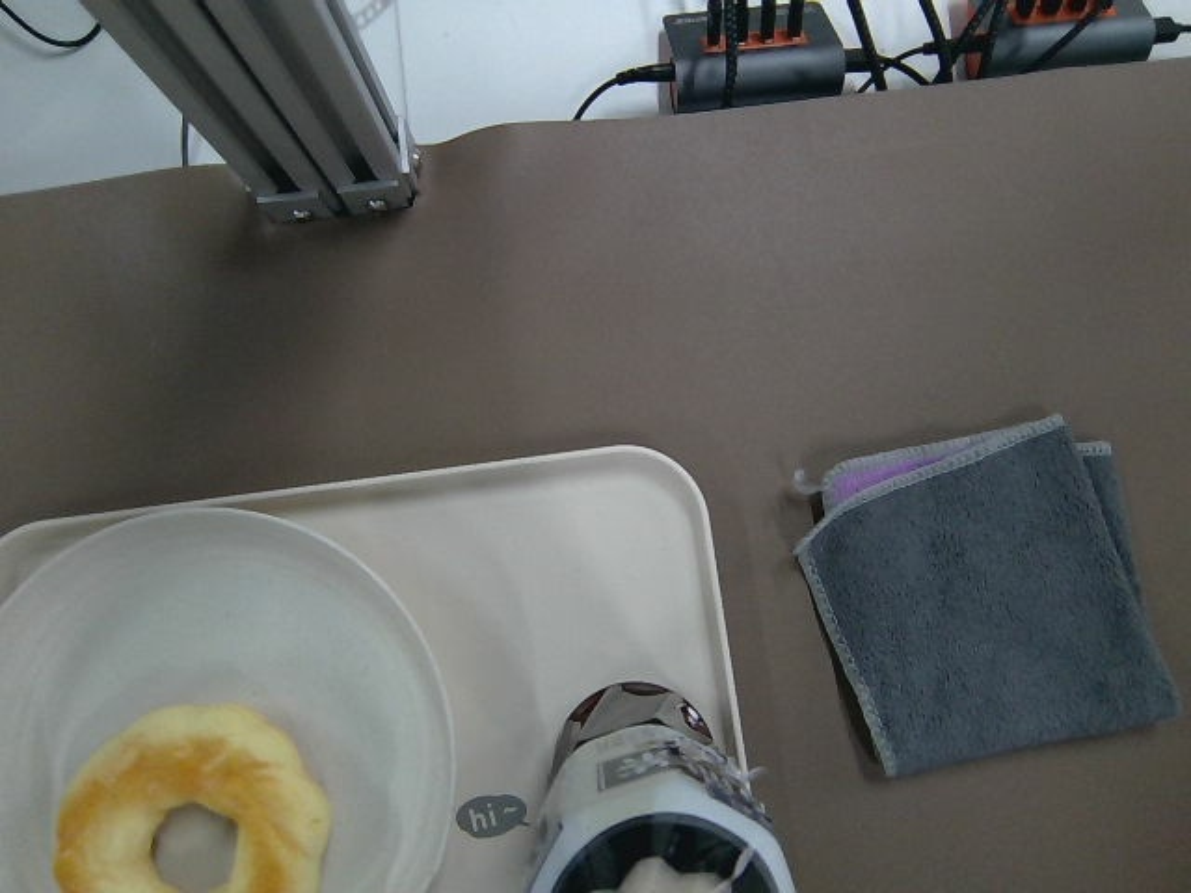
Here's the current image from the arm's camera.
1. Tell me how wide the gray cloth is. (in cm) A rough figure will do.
13
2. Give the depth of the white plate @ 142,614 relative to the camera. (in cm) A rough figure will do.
35
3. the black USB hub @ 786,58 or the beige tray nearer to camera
beige tray
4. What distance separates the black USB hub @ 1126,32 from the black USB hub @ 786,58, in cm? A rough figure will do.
18
